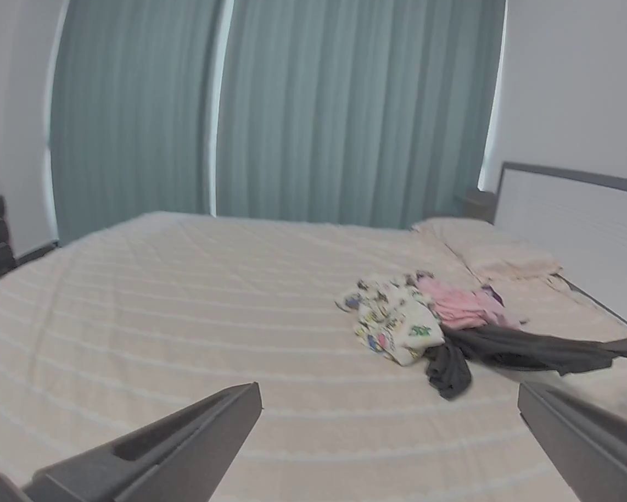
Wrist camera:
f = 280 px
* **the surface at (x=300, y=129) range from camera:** 67.7 inches
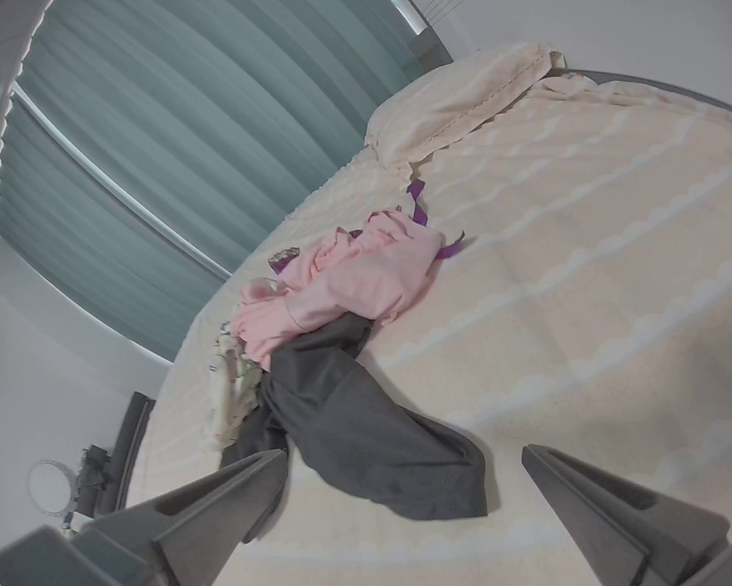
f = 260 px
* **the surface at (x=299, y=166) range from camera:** 54.1 inches
